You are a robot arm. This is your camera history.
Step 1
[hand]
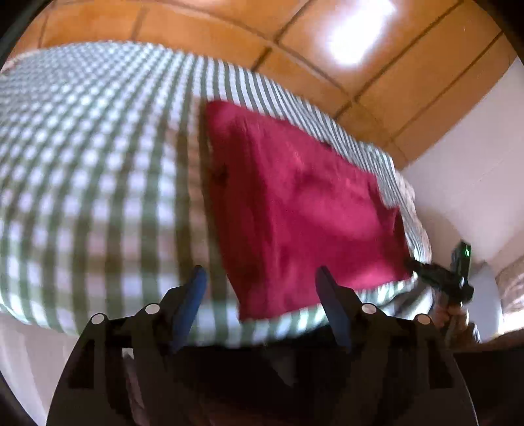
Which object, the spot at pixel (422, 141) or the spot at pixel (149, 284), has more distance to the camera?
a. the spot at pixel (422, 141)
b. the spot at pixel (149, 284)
a
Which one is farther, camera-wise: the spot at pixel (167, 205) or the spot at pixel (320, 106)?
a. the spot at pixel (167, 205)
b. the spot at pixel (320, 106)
b
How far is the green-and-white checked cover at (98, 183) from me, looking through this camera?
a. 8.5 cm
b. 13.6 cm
b
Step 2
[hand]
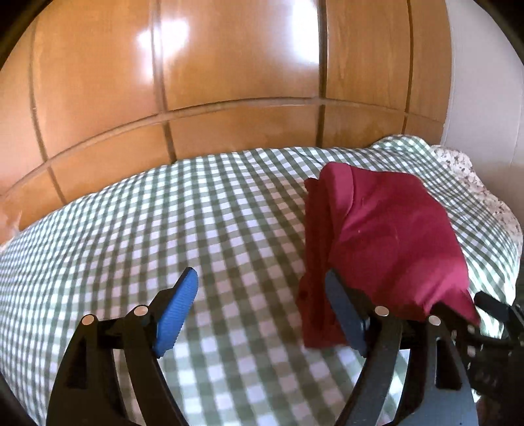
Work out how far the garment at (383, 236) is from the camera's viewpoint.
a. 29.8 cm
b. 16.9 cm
b
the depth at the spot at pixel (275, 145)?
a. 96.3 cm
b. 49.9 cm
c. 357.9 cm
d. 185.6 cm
b
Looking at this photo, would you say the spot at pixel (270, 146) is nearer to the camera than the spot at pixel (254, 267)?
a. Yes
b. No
b
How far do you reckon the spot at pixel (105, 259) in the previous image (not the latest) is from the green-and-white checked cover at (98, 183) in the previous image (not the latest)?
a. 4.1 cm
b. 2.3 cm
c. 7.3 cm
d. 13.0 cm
c
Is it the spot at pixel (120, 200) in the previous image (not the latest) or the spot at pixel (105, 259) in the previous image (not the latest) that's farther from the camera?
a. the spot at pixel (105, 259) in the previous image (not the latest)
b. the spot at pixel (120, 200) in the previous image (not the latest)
b
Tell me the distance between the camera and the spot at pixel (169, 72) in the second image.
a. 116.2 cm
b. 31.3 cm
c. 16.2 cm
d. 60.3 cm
b
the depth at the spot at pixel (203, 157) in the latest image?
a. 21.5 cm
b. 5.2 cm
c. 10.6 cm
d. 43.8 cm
d
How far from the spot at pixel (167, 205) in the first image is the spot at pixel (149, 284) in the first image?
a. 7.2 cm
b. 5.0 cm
a
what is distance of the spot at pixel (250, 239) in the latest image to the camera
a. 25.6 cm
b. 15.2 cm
a
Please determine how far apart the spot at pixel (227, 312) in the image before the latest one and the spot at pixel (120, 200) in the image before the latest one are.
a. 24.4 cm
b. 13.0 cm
b
